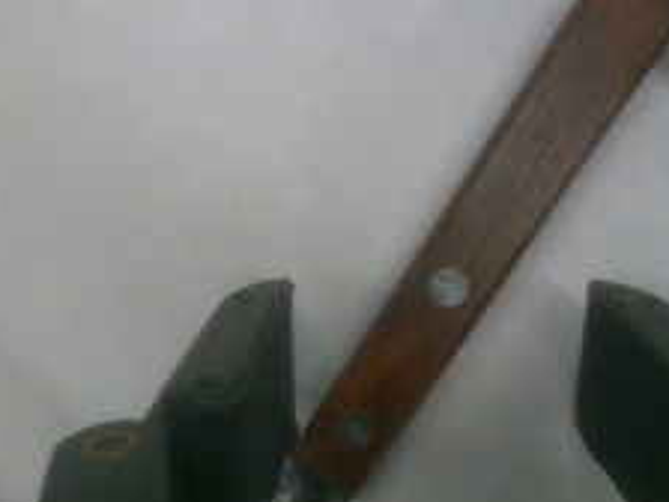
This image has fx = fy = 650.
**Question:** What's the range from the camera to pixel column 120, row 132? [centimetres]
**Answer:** about 11.8 cm

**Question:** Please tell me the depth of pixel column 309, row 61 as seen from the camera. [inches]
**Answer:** about 4.6 in

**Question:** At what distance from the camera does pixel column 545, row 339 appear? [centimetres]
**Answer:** about 11.0 cm

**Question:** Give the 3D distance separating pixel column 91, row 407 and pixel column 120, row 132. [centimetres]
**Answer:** about 4.9 cm

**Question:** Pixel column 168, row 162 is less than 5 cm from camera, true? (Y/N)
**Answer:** N

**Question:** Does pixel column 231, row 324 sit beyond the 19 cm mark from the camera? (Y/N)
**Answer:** N

